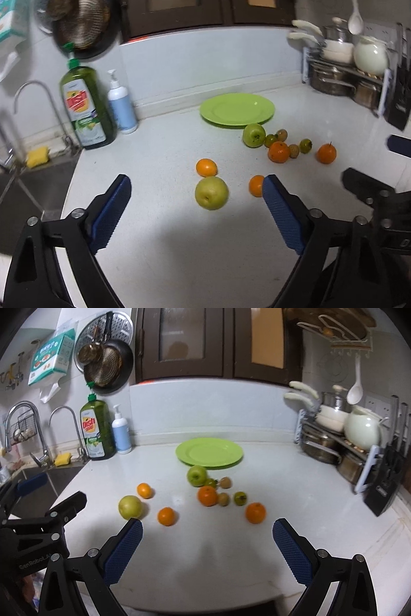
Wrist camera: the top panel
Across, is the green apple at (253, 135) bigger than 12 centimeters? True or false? false
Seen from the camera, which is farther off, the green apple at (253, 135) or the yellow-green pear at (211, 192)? the green apple
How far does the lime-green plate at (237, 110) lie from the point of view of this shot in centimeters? approximately 53.6 centimeters
